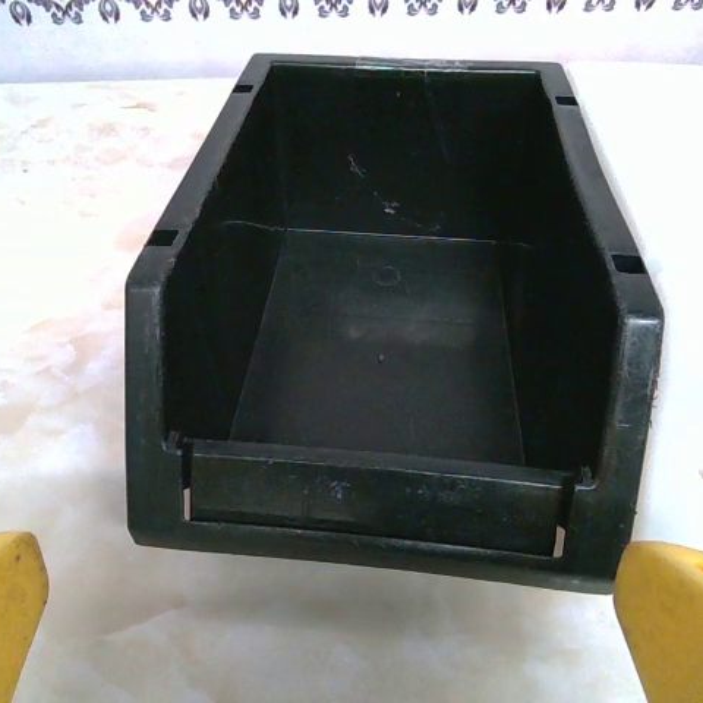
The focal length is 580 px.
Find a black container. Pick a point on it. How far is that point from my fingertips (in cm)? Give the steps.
Where the fingertips would meet: at (330, 566), depth ≈ 9.4 cm
Black container: at (396, 308), depth ≈ 23.7 cm
Ahead = object depth - fingertip depth = 23.7 - 9.4 = 14.3 cm
Right of the fingertips ≈ 2.8 cm
Down from the fingertips ≈ -5.4 cm
Distance = √(ahead² + right² + down²) = √(14.3² + 2.8² + (-5.4)²) = 15.5 cm
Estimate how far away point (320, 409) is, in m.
0.204
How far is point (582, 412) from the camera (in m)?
0.142
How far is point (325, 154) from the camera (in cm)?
24.3
